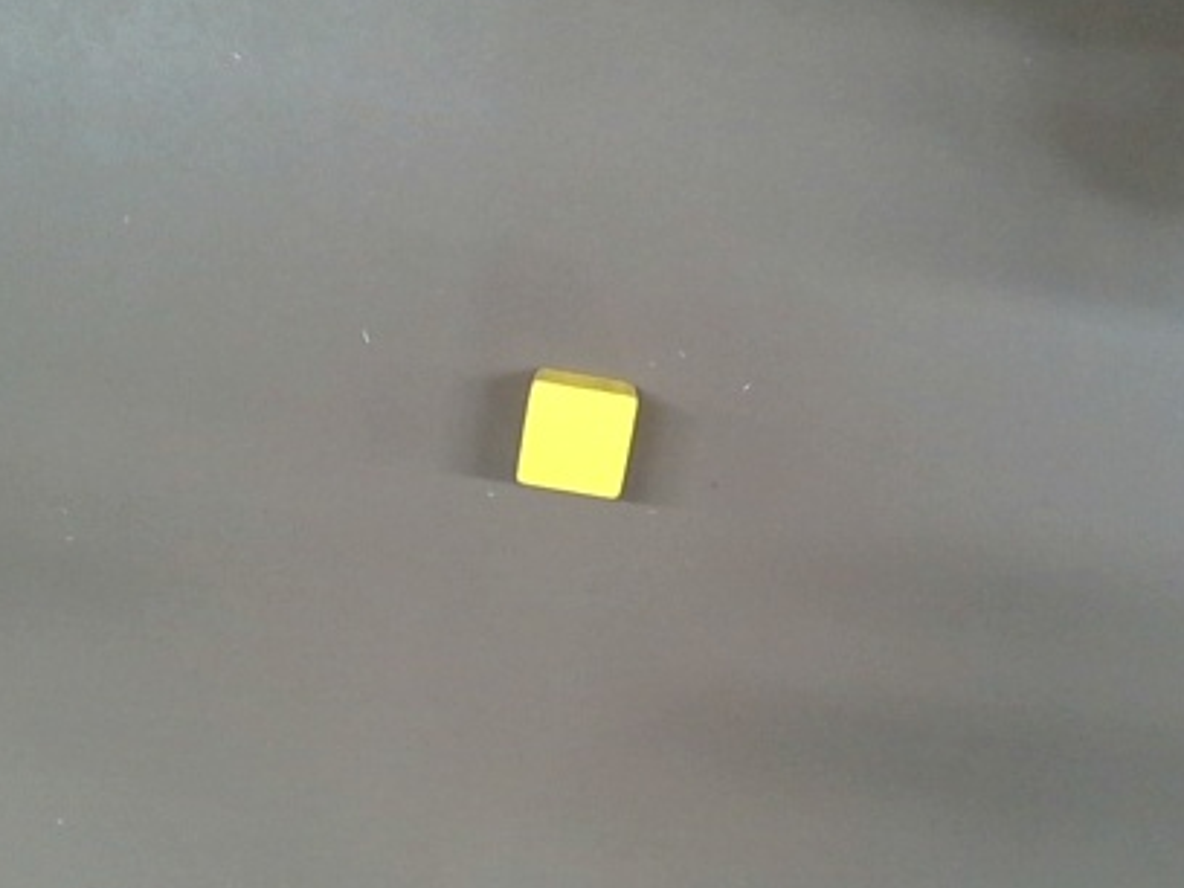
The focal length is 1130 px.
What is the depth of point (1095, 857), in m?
0.615
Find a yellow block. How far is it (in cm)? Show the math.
Location: (581, 416)
Opposite edges: (568, 492), (587, 375)
Apparent size = √((587 − 568)² + (492 − 375)²) = 119 px
Physical size ≈ 5.5 cm
Depth = focal length × physical size ÷ apparent size = 1130 × 5.5 ÷ 119 = 52.2 cm
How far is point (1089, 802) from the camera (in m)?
0.607
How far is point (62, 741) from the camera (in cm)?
62.2
